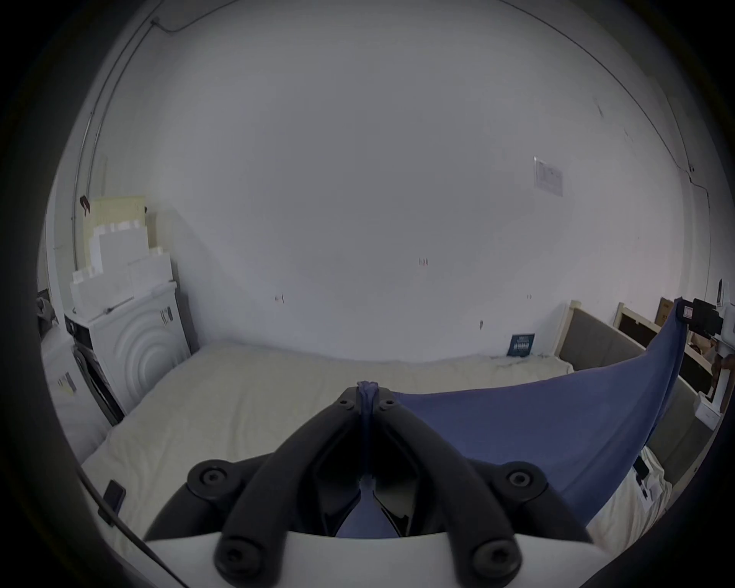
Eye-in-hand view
Is it pixel x=428, y=360 or pixel x=250, y=418 that's farther from the camera?
A. pixel x=428, y=360 B. pixel x=250, y=418
=> A
Is it pixel x=390, y=204 or pixel x=228, y=304 that's farther from the camera?
A. pixel x=390, y=204 B. pixel x=228, y=304
=> B
Is pixel x=203, y=143 out past 170 cm from the camera?
A. Yes B. No
=> B
How far is pixel x=428, y=161 from where the picture was taken?
A. 78 cm B. 28 cm C. 46 cm D. 16 cm
=> A
What depth would a depth sensor at the camera report for pixel x=336, y=303?
A. 168 cm B. 57 cm C. 288 cm D. 98 cm
=> D
Any idea how far pixel x=390, y=204 is from pixel x=336, y=303?
A. 49 cm B. 9 cm C. 16 cm D. 28 cm
=> A
Can you measure pixel x=250, y=418 to pixel x=228, y=304?
A. 180 cm B. 40 cm C. 109 cm D. 66 cm
=> D
